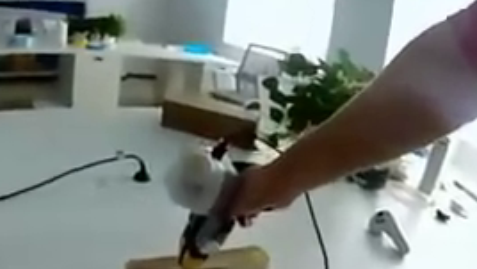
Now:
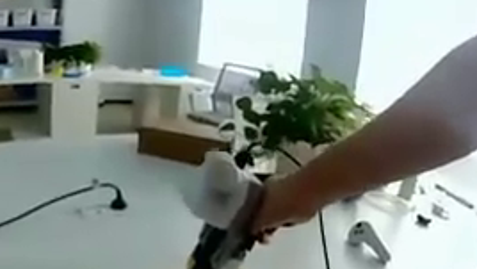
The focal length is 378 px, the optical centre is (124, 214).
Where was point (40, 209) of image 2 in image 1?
[61, 178]
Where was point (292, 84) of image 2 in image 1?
[320, 68]
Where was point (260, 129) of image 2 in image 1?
[286, 110]
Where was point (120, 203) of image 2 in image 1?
[143, 176]
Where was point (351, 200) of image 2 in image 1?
[372, 189]
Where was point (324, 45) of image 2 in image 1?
[352, 31]
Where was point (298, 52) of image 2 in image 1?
[325, 36]
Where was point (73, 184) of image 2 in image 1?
[96, 154]
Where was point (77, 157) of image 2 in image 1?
[99, 128]
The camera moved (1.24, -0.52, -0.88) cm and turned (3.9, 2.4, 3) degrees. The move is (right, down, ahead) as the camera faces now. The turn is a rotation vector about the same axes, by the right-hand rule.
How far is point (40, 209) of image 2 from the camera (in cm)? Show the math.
In image 1: (61, 178)
Lens distortion: small
With the camera's turn undone = (61, 178) rotated by (-3.9, -2.4, -3) degrees = (44, 207)
Disparity in x = 44 − 40 = 4 px, too small to triangulate
Depth by eye ≈ 82.6 cm
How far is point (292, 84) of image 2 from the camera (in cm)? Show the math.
In image 1: (320, 68)
Lens distortion: too large to triangulate
Depth by eye ≈ 115.0 cm
